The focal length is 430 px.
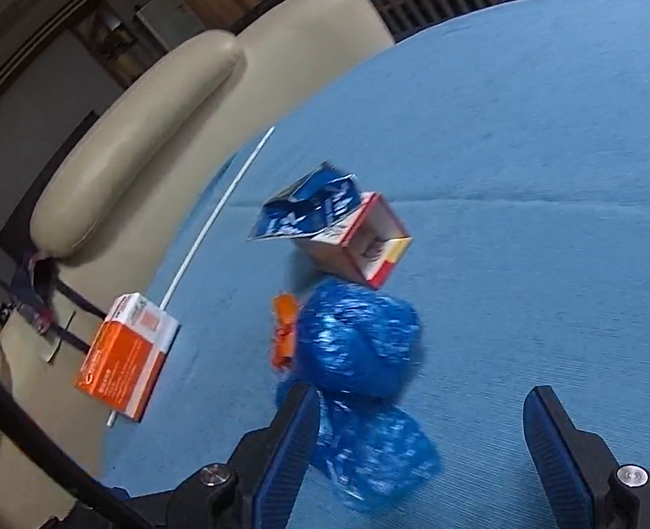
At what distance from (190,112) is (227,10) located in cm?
363.0

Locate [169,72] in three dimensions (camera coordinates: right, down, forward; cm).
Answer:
(-30.1, -34.6, 69.9)

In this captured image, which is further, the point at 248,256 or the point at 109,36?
the point at 109,36

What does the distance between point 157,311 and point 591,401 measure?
449mm

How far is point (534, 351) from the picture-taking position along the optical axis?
7.77 inches

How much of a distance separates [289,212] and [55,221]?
0.528 m

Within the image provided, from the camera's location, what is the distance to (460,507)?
0.565ft

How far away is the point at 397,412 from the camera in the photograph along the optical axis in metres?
0.222

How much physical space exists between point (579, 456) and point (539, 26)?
0.521 metres

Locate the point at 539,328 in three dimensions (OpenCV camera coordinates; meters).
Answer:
(0.112, 0.034, 0.203)

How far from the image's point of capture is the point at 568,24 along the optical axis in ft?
1.265

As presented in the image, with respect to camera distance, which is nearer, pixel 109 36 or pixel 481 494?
pixel 481 494

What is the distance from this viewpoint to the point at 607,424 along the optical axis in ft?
0.487

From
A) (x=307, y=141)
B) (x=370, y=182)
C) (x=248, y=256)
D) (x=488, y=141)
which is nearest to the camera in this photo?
(x=488, y=141)

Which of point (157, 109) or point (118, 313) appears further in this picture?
point (157, 109)

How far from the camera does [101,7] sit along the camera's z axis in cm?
349.7

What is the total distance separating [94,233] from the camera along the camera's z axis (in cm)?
67.9

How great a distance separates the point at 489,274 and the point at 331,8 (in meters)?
0.846

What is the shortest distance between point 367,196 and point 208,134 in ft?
1.877

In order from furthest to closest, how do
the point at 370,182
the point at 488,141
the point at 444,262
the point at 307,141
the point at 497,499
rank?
the point at 307,141
the point at 370,182
the point at 488,141
the point at 444,262
the point at 497,499

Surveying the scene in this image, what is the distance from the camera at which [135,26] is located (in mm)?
3713

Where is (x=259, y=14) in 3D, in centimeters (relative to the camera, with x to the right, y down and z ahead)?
(-64.1, -206.5, 312.9)

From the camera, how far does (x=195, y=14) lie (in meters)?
3.812
